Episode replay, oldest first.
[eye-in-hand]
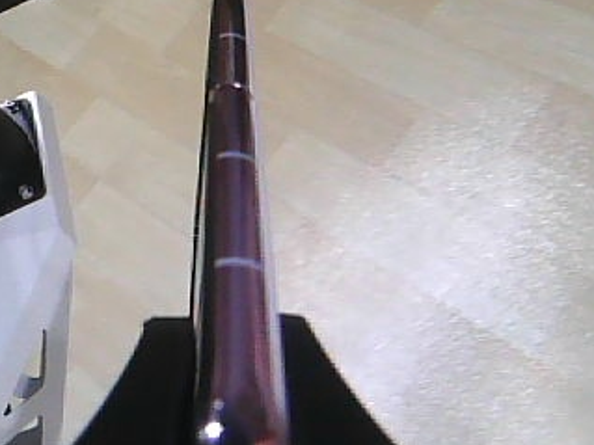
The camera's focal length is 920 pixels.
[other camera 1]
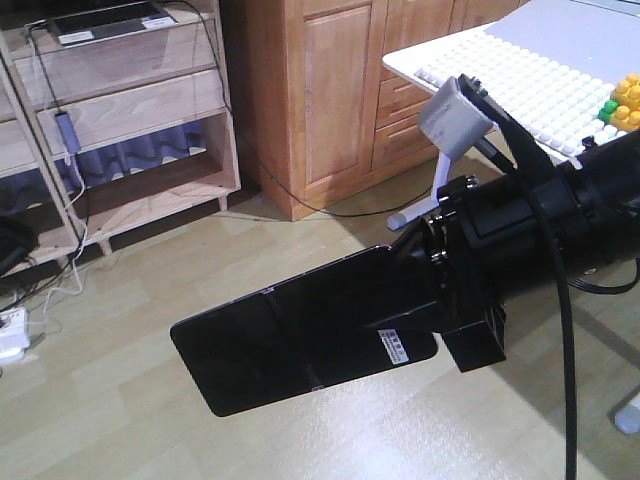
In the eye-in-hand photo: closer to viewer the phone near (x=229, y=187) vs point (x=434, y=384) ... The phone near (x=229, y=187).
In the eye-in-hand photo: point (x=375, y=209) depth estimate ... 1.37 m.
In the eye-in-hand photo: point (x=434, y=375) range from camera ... 1.24 m.
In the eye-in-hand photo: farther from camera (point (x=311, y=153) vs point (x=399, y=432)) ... Point (x=311, y=153).
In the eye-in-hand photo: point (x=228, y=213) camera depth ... 0.12 m.
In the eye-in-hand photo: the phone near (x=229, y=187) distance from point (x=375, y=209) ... 1.25 m.
